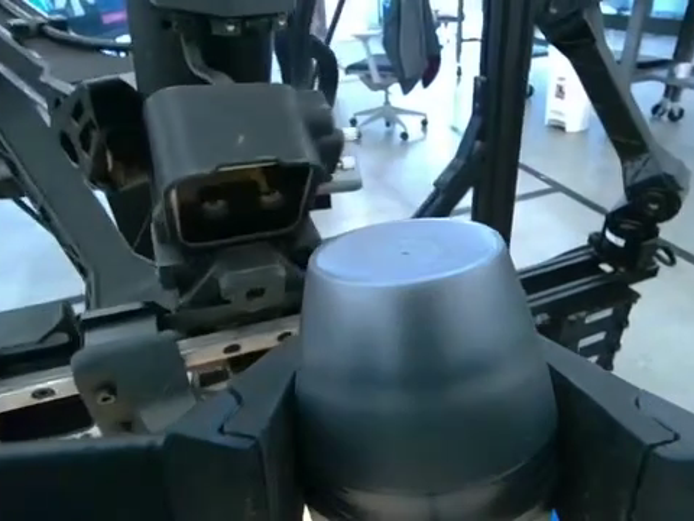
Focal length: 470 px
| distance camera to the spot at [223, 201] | 0.154 m. |
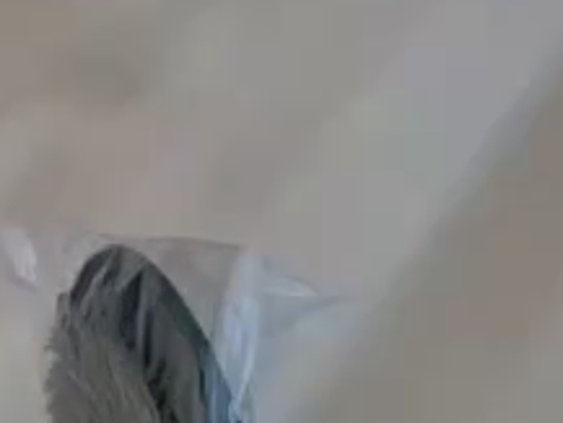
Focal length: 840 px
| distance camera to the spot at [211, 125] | 0.294 m. |
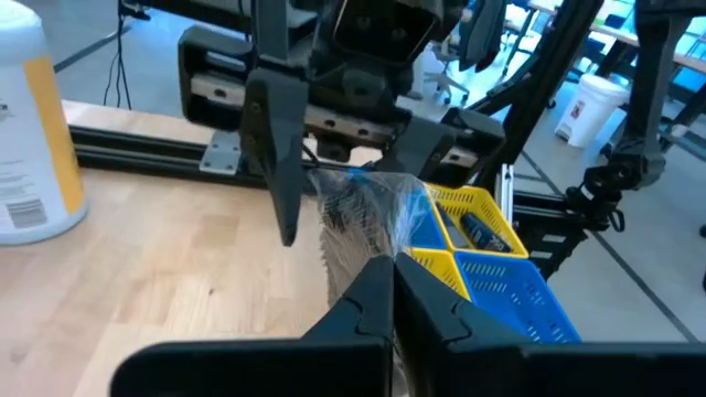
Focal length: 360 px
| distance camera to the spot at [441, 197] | 0.568 m. |
